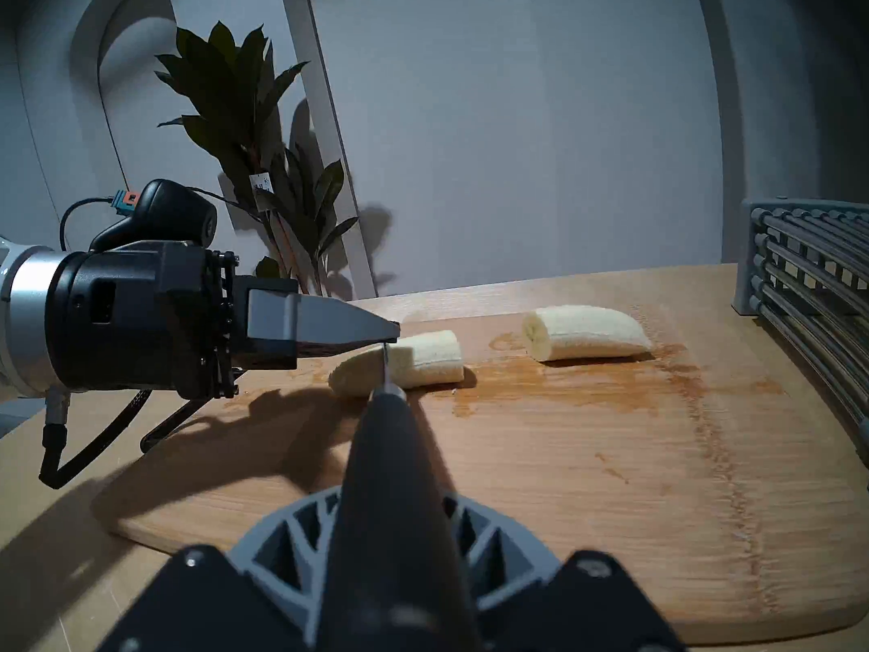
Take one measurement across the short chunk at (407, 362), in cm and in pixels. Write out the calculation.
Actual span ≈ 8.6 cm
Edges: (330, 375), (461, 354)
Span in pixels = √((461 − 330)² + (375 − 354)²) = 133 px
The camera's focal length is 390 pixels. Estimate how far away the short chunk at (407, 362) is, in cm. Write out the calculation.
Depth = focal length × actual span / span in pixels = 390 × 8.6 / 133 = 25.2 cm
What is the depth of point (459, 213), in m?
1.504
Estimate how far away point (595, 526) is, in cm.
13.4
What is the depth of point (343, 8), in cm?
125.8
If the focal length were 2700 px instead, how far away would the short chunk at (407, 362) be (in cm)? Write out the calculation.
Depth = focal length × actual span / span in pixels = 2700 × 8.6 / 133 = 174.6 cm
